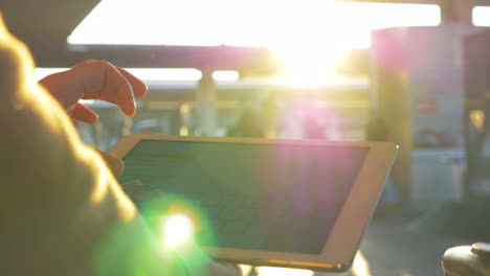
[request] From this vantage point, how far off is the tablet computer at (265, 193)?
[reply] 0.746 m.
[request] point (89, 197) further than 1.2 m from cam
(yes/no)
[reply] No.
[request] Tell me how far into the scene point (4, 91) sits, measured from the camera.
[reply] 0.537 m.
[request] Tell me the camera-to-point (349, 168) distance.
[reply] 0.755 m.
